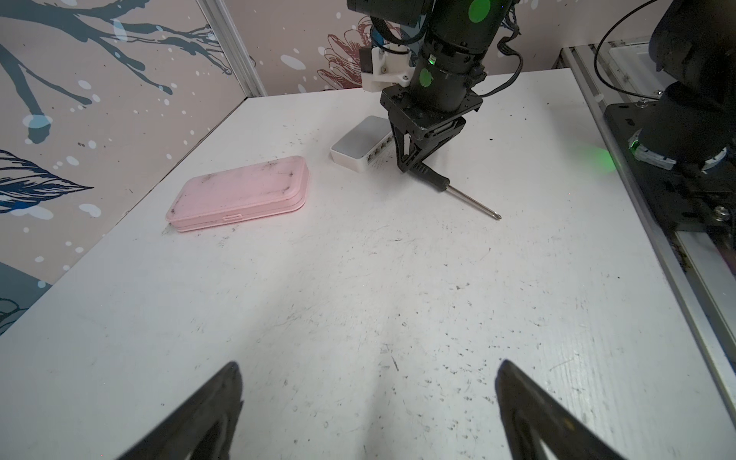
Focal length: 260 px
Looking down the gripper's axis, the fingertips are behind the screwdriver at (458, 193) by 23.2 centimetres.
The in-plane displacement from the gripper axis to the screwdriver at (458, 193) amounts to 11.5 centimetres right and 2.0 centimetres down.
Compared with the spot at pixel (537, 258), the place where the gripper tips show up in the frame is lower.
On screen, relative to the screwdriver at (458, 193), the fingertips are lower.
